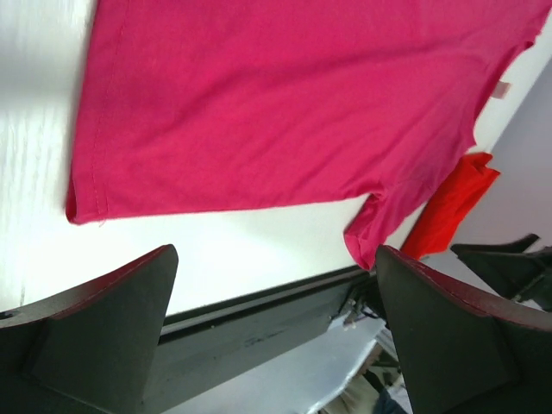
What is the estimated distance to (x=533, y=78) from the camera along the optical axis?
26.84 inches

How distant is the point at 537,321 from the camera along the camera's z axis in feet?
0.217

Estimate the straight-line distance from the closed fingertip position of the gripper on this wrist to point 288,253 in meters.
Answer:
0.263

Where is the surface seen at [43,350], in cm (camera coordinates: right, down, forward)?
(-4.6, 2.7, 6.6)

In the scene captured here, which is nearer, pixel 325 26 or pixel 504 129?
pixel 325 26

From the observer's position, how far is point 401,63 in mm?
347

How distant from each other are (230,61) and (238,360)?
393mm

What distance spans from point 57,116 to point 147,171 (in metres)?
0.061

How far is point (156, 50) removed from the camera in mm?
188

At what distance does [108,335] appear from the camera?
0.090 meters

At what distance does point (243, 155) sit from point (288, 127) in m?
0.049

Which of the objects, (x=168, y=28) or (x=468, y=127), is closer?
(x=168, y=28)

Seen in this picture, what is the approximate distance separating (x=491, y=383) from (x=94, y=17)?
0.209 meters

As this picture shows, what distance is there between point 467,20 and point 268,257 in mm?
357

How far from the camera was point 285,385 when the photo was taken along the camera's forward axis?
68.1 centimetres

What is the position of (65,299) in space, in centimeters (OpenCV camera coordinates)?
(-5.4, 2.2, 8.6)

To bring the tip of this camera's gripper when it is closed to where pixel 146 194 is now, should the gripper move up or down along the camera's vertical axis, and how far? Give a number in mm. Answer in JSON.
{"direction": "up", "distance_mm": 29}

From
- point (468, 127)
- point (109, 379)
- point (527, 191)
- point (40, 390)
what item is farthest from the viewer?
point (527, 191)

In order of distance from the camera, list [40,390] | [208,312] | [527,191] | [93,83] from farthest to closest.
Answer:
[527,191]
[208,312]
[93,83]
[40,390]

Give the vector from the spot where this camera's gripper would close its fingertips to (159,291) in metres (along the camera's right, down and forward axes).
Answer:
(-0.043, 0.013, -0.023)

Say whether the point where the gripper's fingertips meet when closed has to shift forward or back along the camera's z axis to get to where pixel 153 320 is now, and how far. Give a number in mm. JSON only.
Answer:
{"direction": "back", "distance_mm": 27}

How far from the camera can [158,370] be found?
353mm

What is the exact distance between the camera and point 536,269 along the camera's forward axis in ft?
1.353

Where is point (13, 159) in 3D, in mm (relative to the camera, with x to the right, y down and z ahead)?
(-137, -27, 173)

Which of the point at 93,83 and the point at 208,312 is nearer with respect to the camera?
the point at 93,83

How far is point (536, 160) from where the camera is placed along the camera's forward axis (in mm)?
738

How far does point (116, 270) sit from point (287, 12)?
20.6 centimetres
